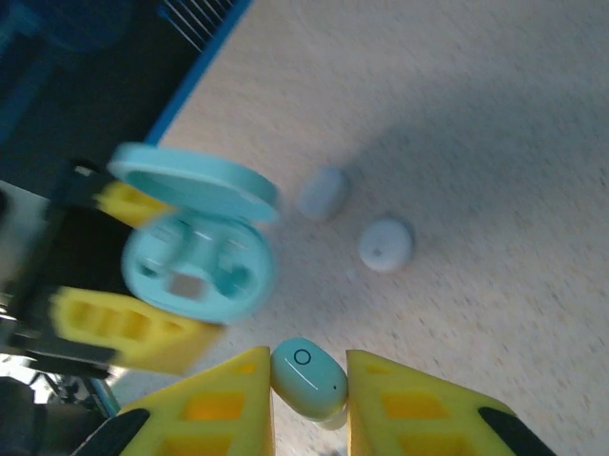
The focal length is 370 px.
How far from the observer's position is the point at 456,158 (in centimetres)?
35.0

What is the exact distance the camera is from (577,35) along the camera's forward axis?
334 mm

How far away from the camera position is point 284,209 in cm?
43.7

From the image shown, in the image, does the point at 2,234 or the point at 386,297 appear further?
the point at 386,297

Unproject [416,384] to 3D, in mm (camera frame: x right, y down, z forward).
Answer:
(21, 29, 71)

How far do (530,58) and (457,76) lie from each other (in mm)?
66

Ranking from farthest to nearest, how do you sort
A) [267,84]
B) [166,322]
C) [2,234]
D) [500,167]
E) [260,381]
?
[267,84], [500,167], [2,234], [166,322], [260,381]

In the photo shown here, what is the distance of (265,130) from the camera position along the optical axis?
51.0 centimetres

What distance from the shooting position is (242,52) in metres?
0.619

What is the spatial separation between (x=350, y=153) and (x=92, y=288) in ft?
1.008

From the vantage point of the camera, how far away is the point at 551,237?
0.285 meters

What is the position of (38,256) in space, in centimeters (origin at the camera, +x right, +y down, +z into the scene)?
(-11.6, 1.1, 16.1)

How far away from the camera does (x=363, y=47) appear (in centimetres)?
47.2

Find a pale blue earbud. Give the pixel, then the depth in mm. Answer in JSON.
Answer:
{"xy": [307, 378], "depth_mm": 85}

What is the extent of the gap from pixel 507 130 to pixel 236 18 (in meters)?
0.564

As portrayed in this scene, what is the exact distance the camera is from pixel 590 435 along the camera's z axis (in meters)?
0.232

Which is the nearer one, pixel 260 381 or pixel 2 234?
pixel 260 381

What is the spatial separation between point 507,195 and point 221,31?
618mm
